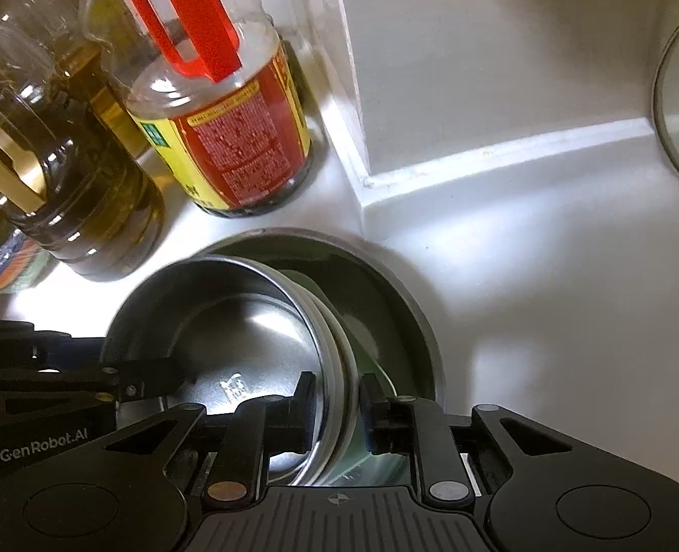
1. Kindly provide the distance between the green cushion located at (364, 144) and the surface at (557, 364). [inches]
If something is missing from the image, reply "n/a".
n/a
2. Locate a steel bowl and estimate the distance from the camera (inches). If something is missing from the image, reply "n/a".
(237, 341), 6.1 inches
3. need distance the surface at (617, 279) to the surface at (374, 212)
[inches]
Approximately 7.1 inches.
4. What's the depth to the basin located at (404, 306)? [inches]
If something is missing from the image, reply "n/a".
Close to 8.0 inches.
